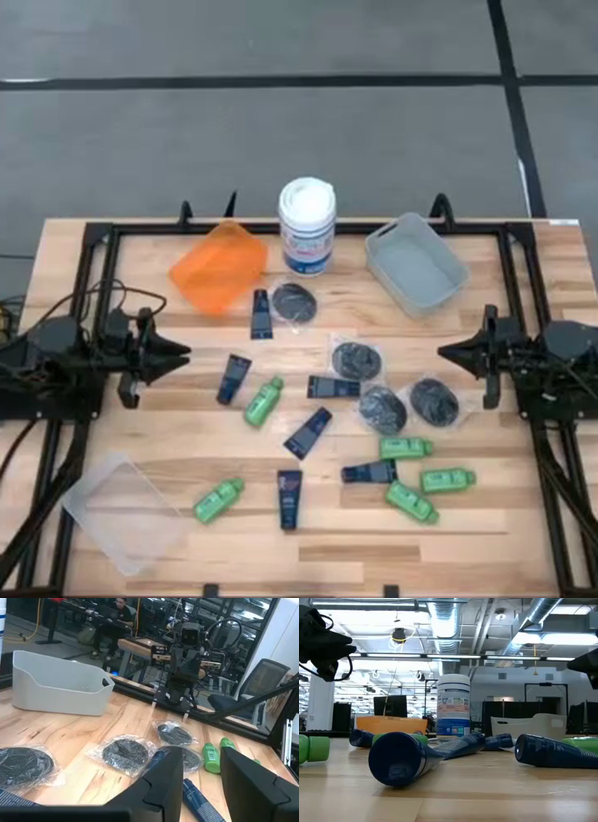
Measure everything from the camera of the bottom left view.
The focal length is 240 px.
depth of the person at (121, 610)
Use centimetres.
around 399.2 centimetres
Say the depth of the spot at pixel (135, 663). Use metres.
around 2.381 metres
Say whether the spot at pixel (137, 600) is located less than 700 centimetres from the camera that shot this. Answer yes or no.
yes
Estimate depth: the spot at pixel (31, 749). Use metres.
around 0.373 metres
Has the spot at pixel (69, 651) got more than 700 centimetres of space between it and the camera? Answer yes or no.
no
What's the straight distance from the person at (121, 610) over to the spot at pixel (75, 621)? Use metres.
around 0.897 metres
